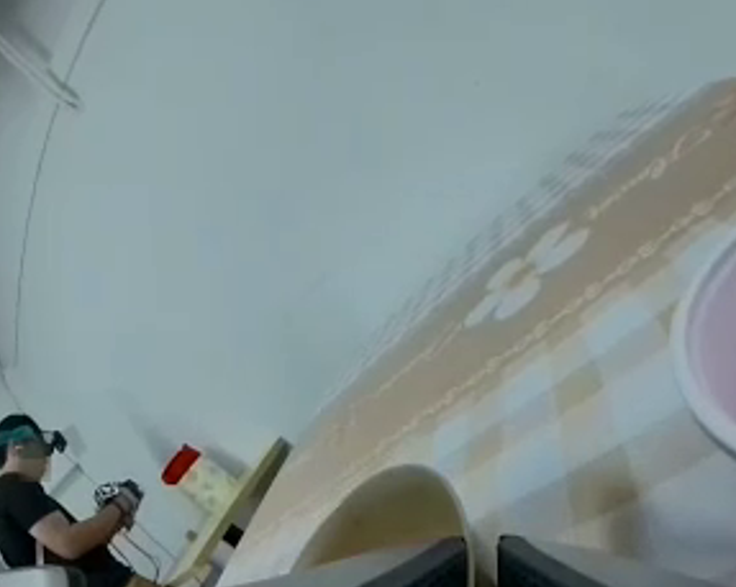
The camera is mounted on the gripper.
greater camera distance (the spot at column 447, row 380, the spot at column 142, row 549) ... The spot at column 142, row 549
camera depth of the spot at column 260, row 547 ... 47cm
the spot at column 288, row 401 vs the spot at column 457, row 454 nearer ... The spot at column 457, row 454
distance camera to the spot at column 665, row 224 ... 23cm
